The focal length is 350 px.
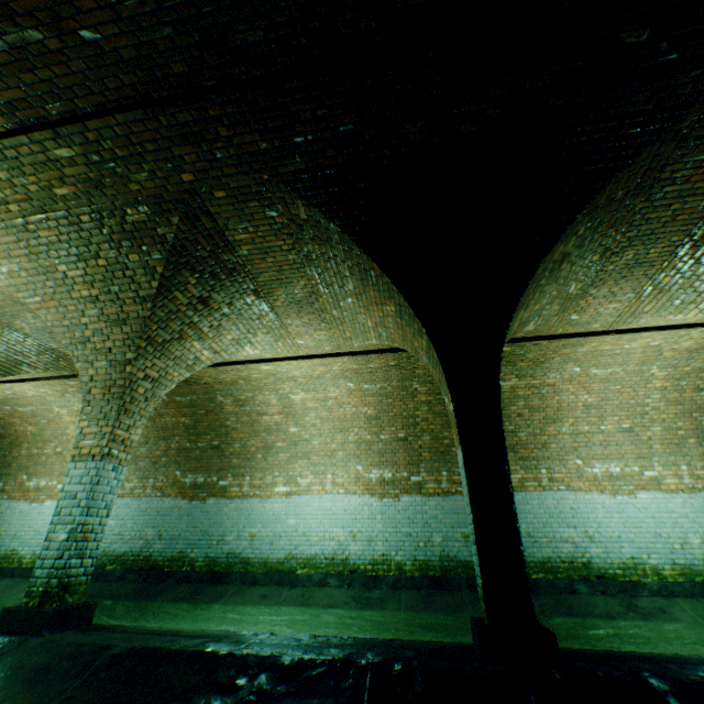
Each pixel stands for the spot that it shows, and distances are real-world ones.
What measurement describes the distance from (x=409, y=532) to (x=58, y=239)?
8267mm

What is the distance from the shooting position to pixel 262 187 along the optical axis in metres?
3.93

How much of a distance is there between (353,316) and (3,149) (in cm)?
444

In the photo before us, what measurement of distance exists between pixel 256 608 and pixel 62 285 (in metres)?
6.72

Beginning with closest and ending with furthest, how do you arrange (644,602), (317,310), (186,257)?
1. (186,257)
2. (317,310)
3. (644,602)

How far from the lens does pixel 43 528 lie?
31.6 feet

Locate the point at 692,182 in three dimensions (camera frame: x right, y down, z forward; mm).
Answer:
(3712, -1853, 3838)

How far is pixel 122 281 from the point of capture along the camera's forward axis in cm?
474

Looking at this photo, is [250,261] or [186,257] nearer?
[186,257]

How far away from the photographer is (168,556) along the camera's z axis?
8.71 meters

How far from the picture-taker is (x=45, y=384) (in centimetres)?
872

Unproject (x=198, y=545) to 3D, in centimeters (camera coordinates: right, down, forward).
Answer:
(-379, 477, 870)

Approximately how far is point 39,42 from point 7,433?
40.3ft

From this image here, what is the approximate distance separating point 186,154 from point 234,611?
308 inches

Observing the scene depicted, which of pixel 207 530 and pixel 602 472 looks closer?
pixel 602 472

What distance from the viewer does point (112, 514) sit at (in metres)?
9.46

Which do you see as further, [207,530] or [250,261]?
[207,530]

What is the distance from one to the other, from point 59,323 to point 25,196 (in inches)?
73.6

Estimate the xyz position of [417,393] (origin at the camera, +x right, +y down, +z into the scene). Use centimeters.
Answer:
(157, 99, 842)

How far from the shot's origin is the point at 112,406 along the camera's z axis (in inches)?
192

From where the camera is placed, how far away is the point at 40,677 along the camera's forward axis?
10.3ft

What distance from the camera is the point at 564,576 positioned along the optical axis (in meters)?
7.12

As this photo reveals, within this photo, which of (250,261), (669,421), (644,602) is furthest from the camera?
(669,421)
